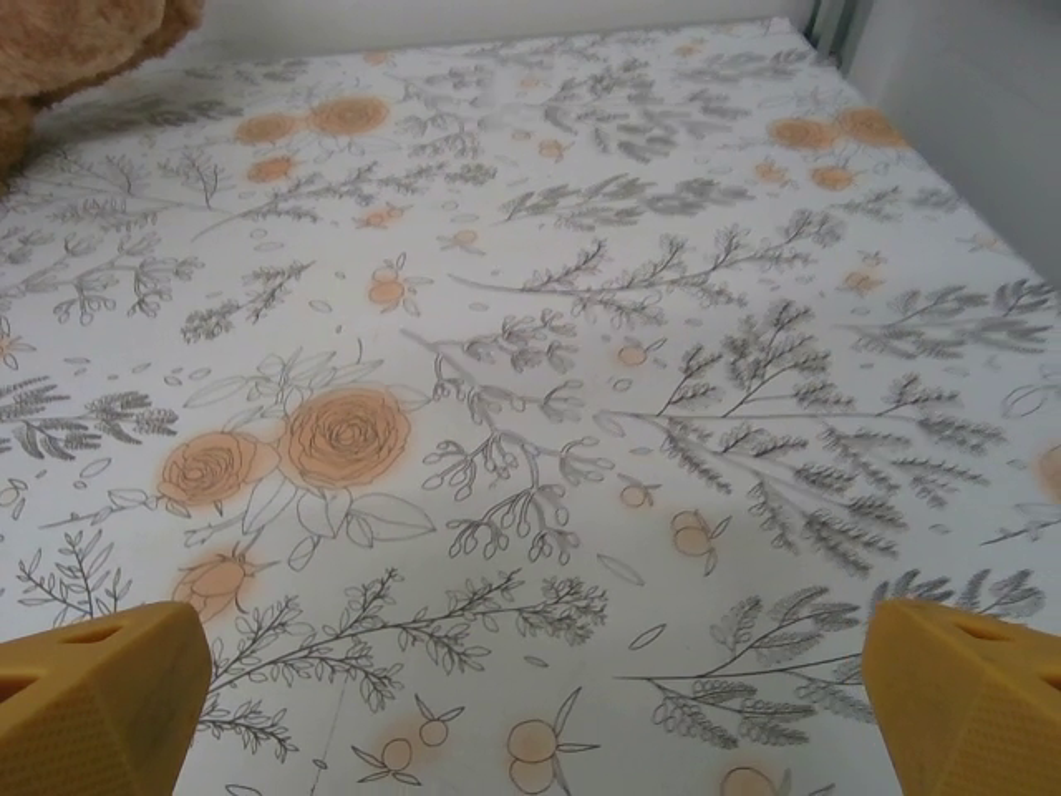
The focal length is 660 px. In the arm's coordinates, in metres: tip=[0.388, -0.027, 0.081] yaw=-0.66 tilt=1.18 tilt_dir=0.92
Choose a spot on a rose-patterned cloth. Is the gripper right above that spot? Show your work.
Rose-patterned cloth: pixel (532, 388)
Spot straight below the gripper: (544, 752)
Error right in the image ≈ -0.002 m
Error up in the image ≈ 0.107 m
Image right, in the arm's axes = (cos(yaw), sin(yaw)) = (cos(-0.66), sin(-0.66)) = (0.790, -0.613)
Image up, in the arm's axes = (-sin(yaw), cos(yaw)) = (0.613, 0.790)
Move = error right * image right + error up * image up = -0.002 * (0.790, -0.613) + 0.107 * (0.613, 0.790) = (0.064, 0.086) m
New position = tip + move = (0.388, -0.027) + (0.064, 0.086) = (0.452, 0.059) m
Distance to move = sqrt(0.064^2 + 0.086^2) = 0.107 m
Lined up (within 0.02 m)? 0.107 >= 0.02, so no
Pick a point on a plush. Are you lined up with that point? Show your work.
Plush: pixel (60, 45)
Spot straight below the gripper: (544, 752)
Error right in the image ≈ -0.184 m
Error up in the image ≈ 0.234 m
Image right, in the arm's axes = (cos(yaw), sin(yaw)) = (cos(-0.66), sin(-0.66)) = (0.790, -0.613)
Image up, in the arm's axes = (-sin(yaw), cos(yaw)) = (0.613, 0.790)
Move = error right * image right + error up * image up = -0.184 * (0.790, -0.613) + 0.234 * (0.613, 0.790) = (-0.002, 0.298) m
New position = tip + move = (0.388, -0.027) + (-0.002, 0.298) = (0.386, 0.271) m
Distance to move = sqrt((-0.002)^2 + 0.298^2) = 0.298 m
Lined up (within 0.02 m)? 0.298 >= 0.02, so no
